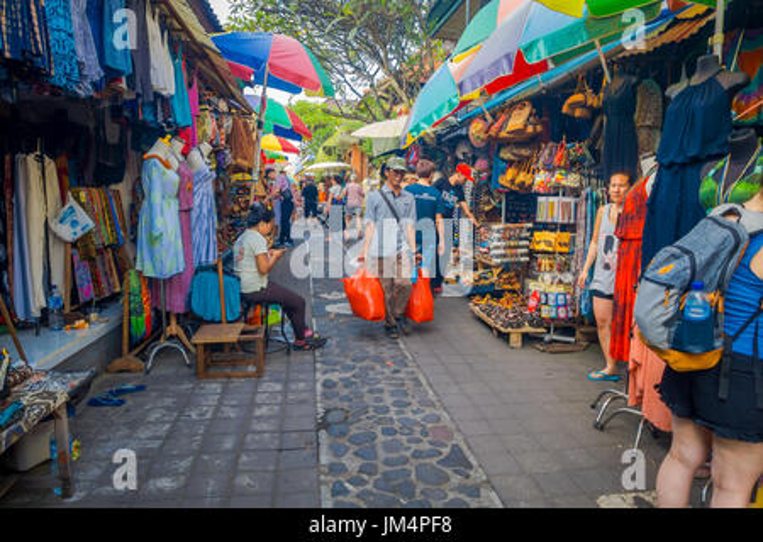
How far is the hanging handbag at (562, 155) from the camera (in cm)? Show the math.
Opposite edges: (564, 139), (564, 168)
Real span: about 38.7 cm
Apparent span = 168 - 139 = 29 px
Focal length: about 480 px
Depth = focal length * real span / apparent span = 480 * 38.7 / 29 = 640.6 cm
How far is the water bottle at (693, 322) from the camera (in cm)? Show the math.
Opposite edges: (701, 282), (683, 352)
Real span: about 31.8 cm
Apparent span = sqrt((701 - 683)^2 + (352 - 282)^2) = 72 px
Depth = focal length * real span / apparent span = 480 * 31.8 / 72 = 212.0 cm
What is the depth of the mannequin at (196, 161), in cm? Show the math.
Opposite edges: (191, 149), (201, 170)
Real span: about 28.8 cm
Apparent span = sqrt((201 - 191)^2 + (170 - 149)^2) = 23 px
Depth = focal length * real span / apparent span = 480 * 28.8 / 23 = 601.0 cm
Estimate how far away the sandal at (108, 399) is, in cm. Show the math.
Opposite edges: (87, 401), (125, 400)
Real span: about 34.8 cm
Apparent span = sqrt((125 - 87)^2 + (401 - 400)^2) = 38 px
Depth = focal length * real span / apparent span = 480 * 34.8 / 38 = 439.6 cm
